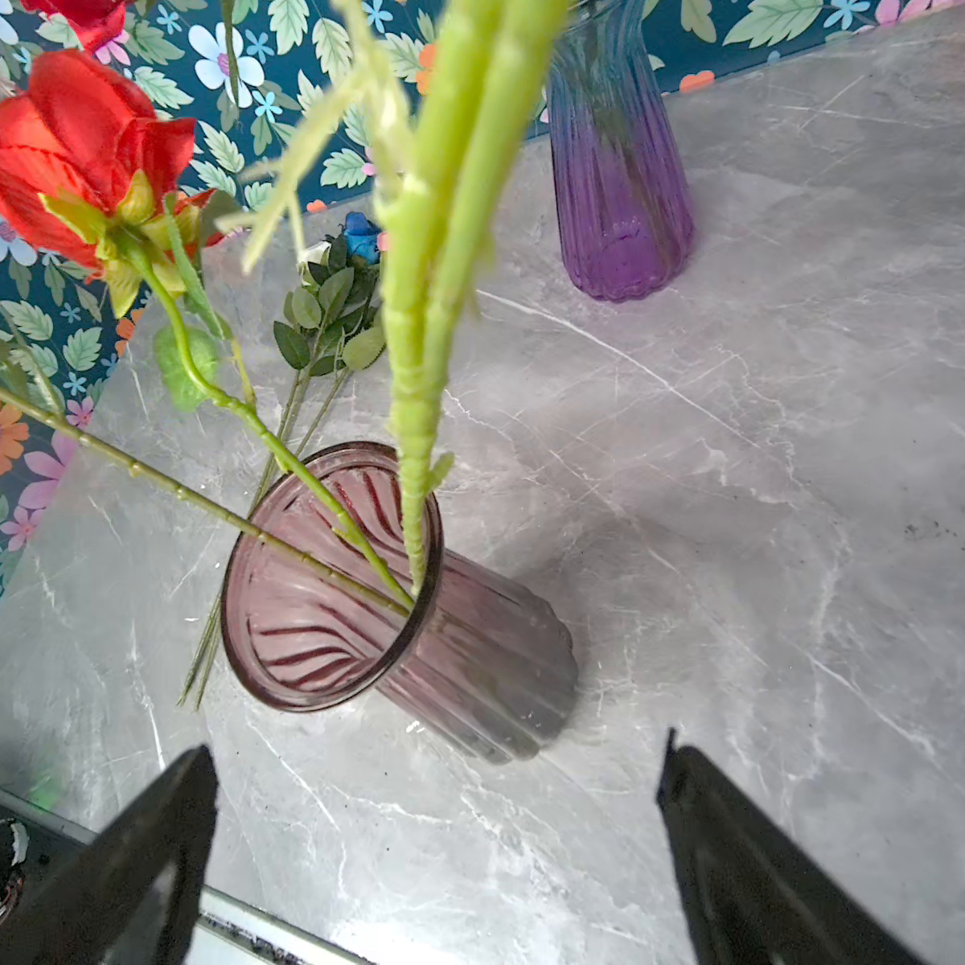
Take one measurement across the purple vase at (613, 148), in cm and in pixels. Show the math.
Real span ≈ 8.5 cm
Edges: (552, 157), (673, 140)
Span in the image = √((673 − 552)² + (157 − 140)²) = 122 px
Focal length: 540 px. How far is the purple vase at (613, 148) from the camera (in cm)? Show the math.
Depth = focal length × real span ÷ span in the image = 540 × 8.5 ÷ 122 = 37.6 cm
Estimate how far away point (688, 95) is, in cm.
53.9
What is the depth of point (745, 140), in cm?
48.2
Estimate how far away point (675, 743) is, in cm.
30.9
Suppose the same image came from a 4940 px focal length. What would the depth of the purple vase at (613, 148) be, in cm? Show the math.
Depth = focal length × real span ÷ span in the image = 4940 × 8.5 ÷ 122 = 344.2 cm
